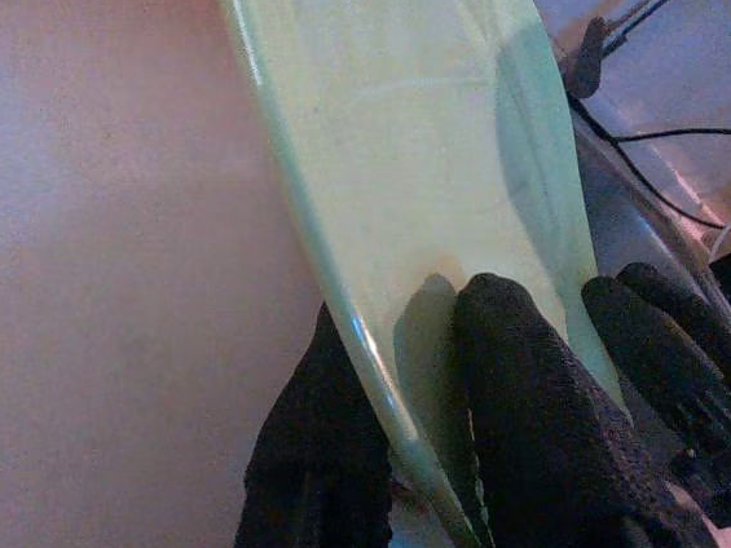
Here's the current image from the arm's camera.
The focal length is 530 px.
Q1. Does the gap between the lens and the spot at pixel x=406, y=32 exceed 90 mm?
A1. yep

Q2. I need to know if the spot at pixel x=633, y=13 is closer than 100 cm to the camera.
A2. yep

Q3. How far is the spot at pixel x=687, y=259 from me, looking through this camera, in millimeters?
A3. 594 mm

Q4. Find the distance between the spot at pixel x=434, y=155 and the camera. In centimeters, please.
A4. 12.1 cm

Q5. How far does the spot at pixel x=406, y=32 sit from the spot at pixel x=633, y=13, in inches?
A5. 17.7 in

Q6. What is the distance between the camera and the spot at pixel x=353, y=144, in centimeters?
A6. 9.1 cm

